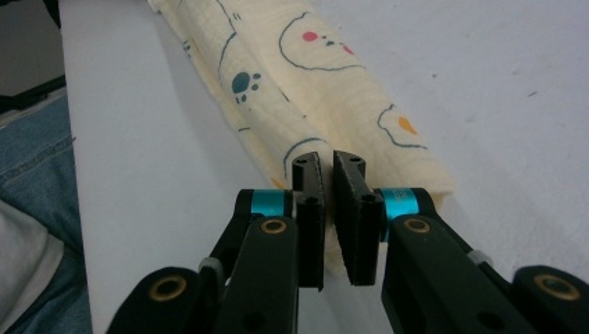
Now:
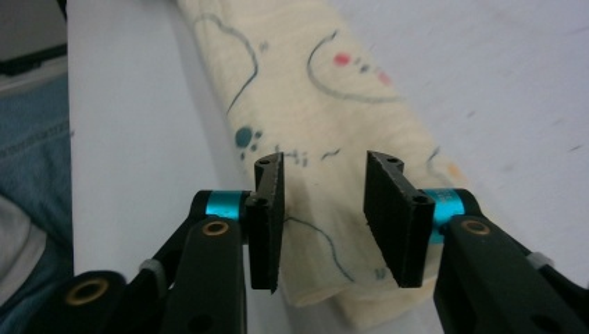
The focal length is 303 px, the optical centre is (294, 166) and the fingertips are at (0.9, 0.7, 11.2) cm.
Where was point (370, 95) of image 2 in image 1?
[334, 65]
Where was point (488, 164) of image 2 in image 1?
[450, 118]
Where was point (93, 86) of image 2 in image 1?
[90, 93]
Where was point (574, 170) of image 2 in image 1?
[532, 113]
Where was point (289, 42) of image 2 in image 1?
[262, 22]
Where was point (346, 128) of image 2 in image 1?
[312, 95]
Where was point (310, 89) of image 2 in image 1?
[281, 63]
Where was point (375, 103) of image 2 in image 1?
[338, 72]
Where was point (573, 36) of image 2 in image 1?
out of view
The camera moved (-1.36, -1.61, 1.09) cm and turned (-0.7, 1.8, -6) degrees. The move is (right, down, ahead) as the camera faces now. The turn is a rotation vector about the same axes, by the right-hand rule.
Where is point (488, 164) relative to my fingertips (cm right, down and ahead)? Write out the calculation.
Same point in image 1: (450, 118)
Lens distortion: small
Corrected for the turn = (450, 118) rotated by (0.7, -1.8, 6) degrees = (443, 131)
Parallax in x = 443 − 488 = -45 px
Pixels from centre = 443 − 294 = 149 px
Depth = (focal length × move right − pixels from centre × move ahead) / parallax = (303 × (-1.36) − 149 × 1.09) / (-45) = (-412.08 − 162.41) / (-45) = -574.49 / (-45) = 12.8 cm
Right of the camera = (x − centre x) × depth / focal length = (488 − 294) × 12.8 / 303 = 8.2 cm
Down from the camera = (y − centre y) × depth / focal length = (164 − 166) × 12.8 / 303 = -0.1 cm
Offset = (right, down, depth) − fingertips = (8.2, -0.1, 12.8) − (0.9, 0.7, 11.2) = (7.3, -0.8, 1.6) cm
Between the fingers? no
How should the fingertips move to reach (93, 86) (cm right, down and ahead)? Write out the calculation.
Same point in image 1: (90, 93)
Lens distortion: small, but the shift is too small to rely on once the turn is undone
Estimated depth ≈ 19.0 cm
Right of the camera = (x − centre x) × depth / focal length = (93 − 294) × 19.0 / 303 = -12.6 cm
Down from the camera = (y − centre y) × depth / focal length = (86 − 166) × 19.0 / 303 = -5.0 cm
Offset = (right, down, depth) − fingertips = (-12.6, -5.0, 19.0) − (0.9, 0.7, 11.2) = (-13.5, -5.7, 7.8) cm
Between the fingers? no
